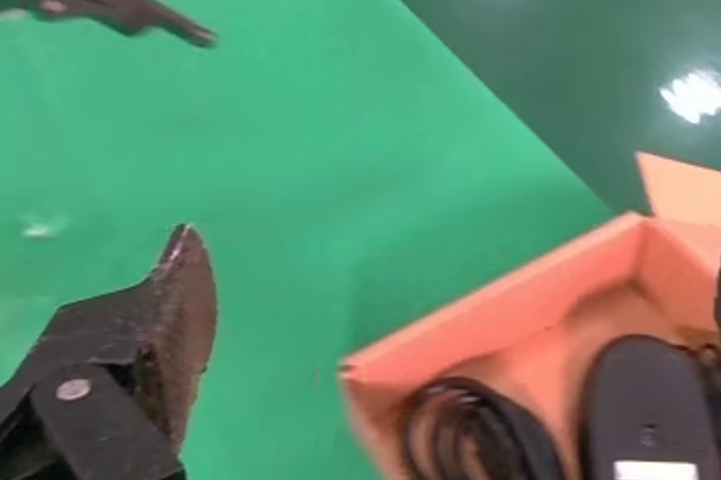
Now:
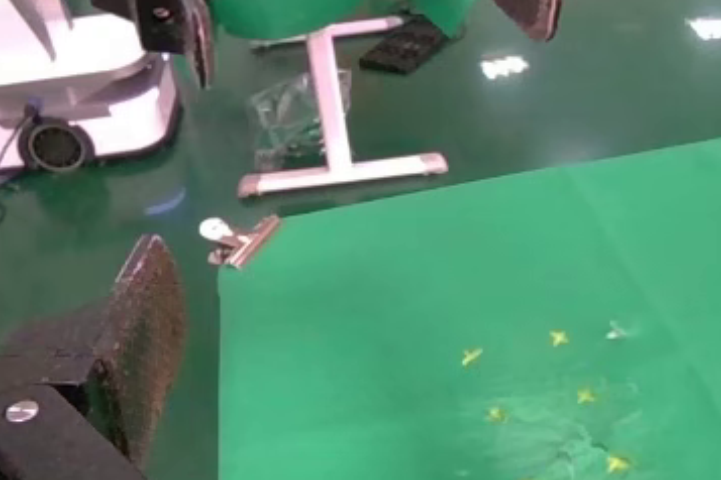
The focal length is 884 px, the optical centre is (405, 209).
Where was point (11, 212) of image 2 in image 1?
out of view
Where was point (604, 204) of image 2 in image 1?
[51, 60]
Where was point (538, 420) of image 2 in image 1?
out of view
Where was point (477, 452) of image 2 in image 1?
out of view
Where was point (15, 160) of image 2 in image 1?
out of view
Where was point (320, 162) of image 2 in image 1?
out of view
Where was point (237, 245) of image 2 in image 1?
out of view
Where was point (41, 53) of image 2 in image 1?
out of view
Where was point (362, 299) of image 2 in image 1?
out of view
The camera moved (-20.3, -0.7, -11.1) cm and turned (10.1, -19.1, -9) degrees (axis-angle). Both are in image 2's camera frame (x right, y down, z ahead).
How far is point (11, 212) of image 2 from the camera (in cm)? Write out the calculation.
Match in image 1: out of view, so can't triangulate
Depth ≈ 224.6 cm
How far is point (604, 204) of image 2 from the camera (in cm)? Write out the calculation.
Match in image 1: (51, 60)
Lens distortion: small
With the camera's turn undone = (51, 60) rotated by (-10.1, 19.1, 9) degrees = (379, 196)
Parallax in x = 379 - 604 = -225 px
Pixels from centre = 379 - 405 = -26 px
Depth = (focal length · move right - pixels from centre · move ahead) / parallax = (884 · (-20.3) - (-26) · (-11.1)) / (-225) = (-17945.2 - 288.6) / (-225) = -18233.8 / (-225) = 81.0 cm
